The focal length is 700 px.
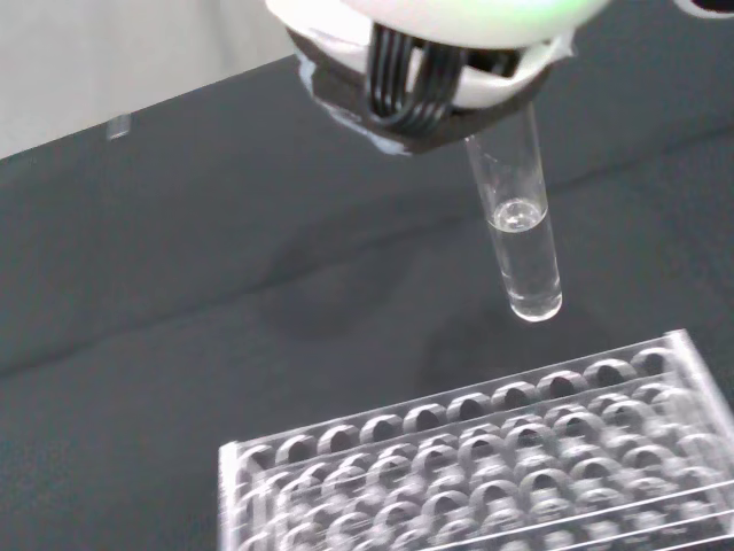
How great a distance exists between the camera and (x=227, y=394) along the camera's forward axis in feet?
1.625

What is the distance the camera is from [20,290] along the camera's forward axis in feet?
2.079

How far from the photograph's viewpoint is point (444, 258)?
1.714 feet

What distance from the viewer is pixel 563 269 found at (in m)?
0.487

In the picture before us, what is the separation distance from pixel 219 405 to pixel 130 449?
0.067 m

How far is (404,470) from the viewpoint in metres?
0.415

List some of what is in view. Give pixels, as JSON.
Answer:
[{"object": "clear glass test tube", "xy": [517, 230]}]

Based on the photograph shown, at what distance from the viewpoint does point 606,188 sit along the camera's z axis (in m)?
0.524

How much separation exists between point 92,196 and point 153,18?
0.251m

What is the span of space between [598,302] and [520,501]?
0.481 ft

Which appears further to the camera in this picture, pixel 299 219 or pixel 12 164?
pixel 12 164

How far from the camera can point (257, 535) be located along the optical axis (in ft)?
1.233

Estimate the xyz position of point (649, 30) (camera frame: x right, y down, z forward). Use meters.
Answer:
(0.249, -0.220, 0.631)

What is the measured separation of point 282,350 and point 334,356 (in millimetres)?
42

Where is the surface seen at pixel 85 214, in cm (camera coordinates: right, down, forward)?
(-27.5, -6.0, 68.2)

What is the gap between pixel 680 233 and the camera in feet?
1.576

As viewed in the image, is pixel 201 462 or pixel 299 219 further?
pixel 299 219

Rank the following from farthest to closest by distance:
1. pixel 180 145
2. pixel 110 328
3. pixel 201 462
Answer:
pixel 180 145, pixel 110 328, pixel 201 462
